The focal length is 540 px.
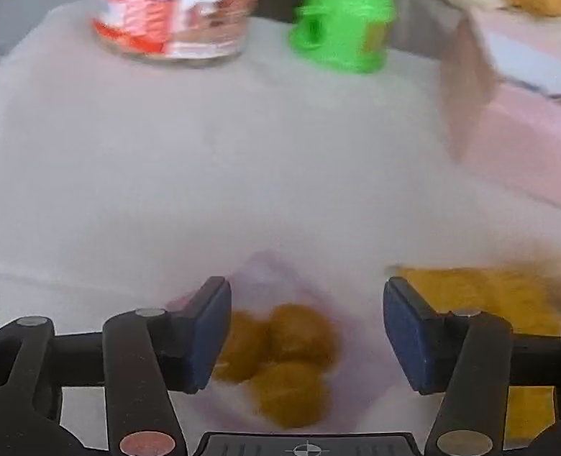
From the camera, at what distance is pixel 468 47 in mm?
389

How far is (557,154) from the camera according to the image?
31.4 cm

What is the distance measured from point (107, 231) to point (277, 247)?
0.247 ft

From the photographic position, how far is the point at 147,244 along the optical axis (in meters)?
0.222

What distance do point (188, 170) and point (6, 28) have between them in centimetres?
48.0

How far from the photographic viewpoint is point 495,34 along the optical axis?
0.450m

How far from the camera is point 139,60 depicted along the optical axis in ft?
1.126

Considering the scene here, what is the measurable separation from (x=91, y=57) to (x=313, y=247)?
202mm

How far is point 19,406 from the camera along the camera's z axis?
67mm

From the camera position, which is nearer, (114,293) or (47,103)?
(114,293)

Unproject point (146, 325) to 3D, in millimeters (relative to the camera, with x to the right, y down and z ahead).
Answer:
(-26, 19, 101)

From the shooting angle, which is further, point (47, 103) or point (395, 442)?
point (47, 103)

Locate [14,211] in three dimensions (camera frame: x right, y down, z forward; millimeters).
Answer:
(-114, -4, 212)

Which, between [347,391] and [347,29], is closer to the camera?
[347,391]

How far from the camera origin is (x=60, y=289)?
0.191 metres

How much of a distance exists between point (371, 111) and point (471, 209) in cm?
10.9

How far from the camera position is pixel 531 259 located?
281 millimetres

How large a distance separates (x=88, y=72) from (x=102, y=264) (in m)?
0.165

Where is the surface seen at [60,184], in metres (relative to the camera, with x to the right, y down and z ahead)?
(-0.101, -0.018, 0.234)

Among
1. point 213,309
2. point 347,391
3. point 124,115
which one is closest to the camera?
point 213,309

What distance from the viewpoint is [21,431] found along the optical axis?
2.47 inches

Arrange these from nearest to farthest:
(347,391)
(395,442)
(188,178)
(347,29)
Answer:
(395,442)
(347,391)
(188,178)
(347,29)

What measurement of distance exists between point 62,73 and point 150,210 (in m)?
0.136
